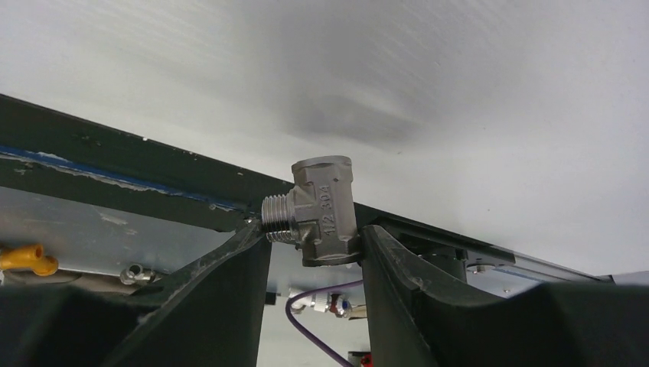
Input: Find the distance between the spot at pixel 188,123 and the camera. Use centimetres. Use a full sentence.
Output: In this image, the depth of the spot at pixel 188,123 is roughly 16.2 centimetres.
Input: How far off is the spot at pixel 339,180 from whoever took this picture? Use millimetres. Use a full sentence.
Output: Measured from the camera, the spot at pixel 339,180 is 132 millimetres away.
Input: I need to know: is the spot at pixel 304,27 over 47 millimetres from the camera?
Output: Yes.
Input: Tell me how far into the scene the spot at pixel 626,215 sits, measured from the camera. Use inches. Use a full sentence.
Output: The estimated depth of the spot at pixel 626,215 from the camera is 10.0 inches.
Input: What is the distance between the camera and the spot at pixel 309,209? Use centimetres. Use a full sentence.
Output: Seen from the camera, the spot at pixel 309,209 lies at a depth of 13.0 centimetres.
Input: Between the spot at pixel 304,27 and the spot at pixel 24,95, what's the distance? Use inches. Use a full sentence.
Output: Taking depth into account, the spot at pixel 304,27 and the spot at pixel 24,95 are 5.3 inches apart.
